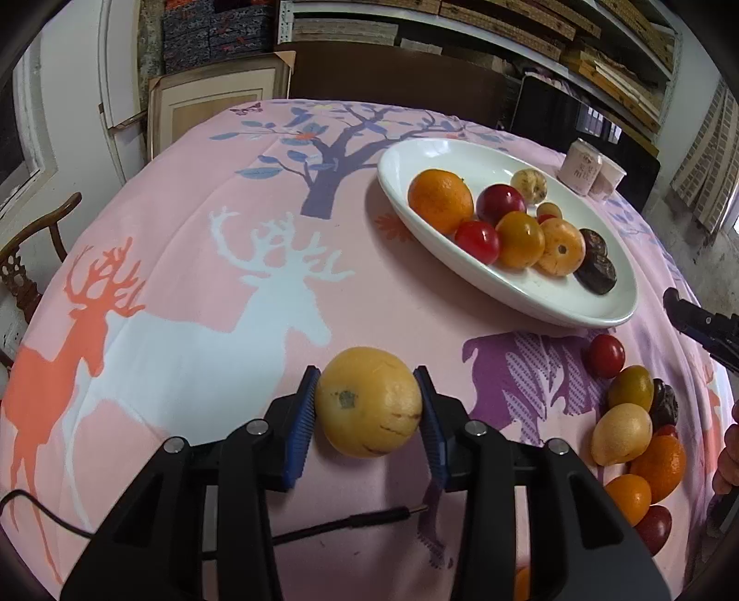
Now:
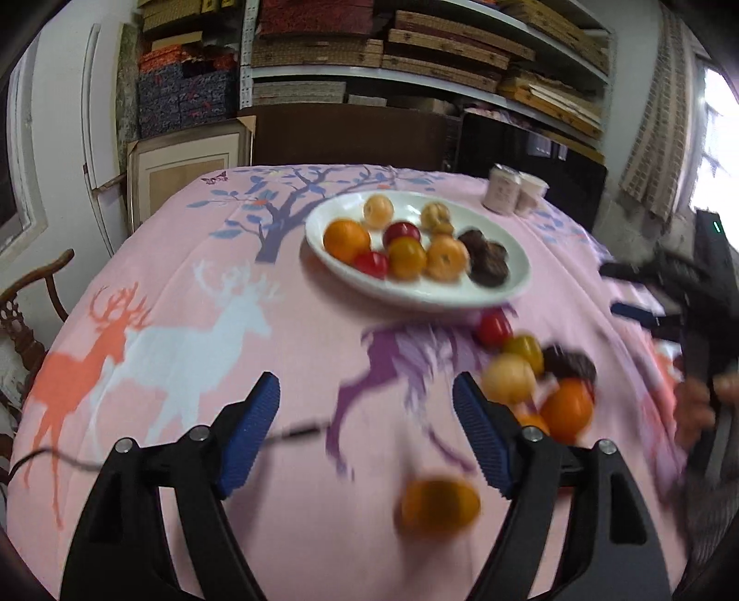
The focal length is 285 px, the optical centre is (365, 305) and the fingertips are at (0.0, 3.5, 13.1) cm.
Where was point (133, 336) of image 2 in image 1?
[117, 327]
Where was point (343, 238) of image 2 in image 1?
[443, 196]
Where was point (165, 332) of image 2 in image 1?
[161, 324]
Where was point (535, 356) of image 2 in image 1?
[649, 400]
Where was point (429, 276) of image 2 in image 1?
[539, 268]
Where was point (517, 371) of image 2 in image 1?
[641, 424]
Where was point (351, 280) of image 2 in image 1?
[451, 260]
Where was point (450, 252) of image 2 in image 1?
[567, 240]
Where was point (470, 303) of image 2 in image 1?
[590, 313]
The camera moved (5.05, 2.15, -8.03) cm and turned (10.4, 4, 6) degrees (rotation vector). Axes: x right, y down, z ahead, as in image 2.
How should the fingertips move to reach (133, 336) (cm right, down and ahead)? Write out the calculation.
Match in image 1: (117, 327)
Lens distortion: noticeable, but triangulation still works here
With the camera's turn undone = (117, 327) rotated by (-10.4, -4, -6) degrees = (75, 414)
Disparity in y = 414 - 336 = 78 px
Pixels from centre = 414 - 305 = 109 px
Depth = (focal length * move down - pixels from centre * move ahead) / disparity = (285 * 2.15 - 109 * (-8.03)) / 78 = (612.75 - (-875.27)) / 78 = 1488.02 / 78 = 19.1 cm
Right of the camera ~ -20.7 cm
Down from the camera ~ 2.8 cm
Offset = (right, down, depth) - fingertips = (-20.7, 2.8, 19.1) - (0.0, 3.5, 13.1) = (-20.7, -0.7, 6.0) cm
Between the fingers? no
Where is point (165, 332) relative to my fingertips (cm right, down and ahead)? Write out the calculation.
Match in image 1: (161, 324)
Lens distortion: noticeable, but triangulation still works here
With the camera's turn undone = (161, 324) rotated by (-10.4, -4, -6) degrees = (127, 404)
Disparity in y = 404 - 332 = 72 px
Pixels from centre = 404 - 305 = 99 px
Depth = (focal length * move down - pixels from centre * move ahead) / disparity = (285 * 2.15 - 99 * (-8.03)) / 72 = (612.75 - (-794.97)) / 72 = 1407.72 / 72 = 19.6 cm
Right of the camera ~ -16.9 cm
Down from the camera ~ 2.3 cm
Offset = (right, down, depth) - fingertips = (-16.9, 2.3, 19.6) - (0.0, 3.5, 13.1) = (-16.9, -1.2, 6.5) cm
Between the fingers? no
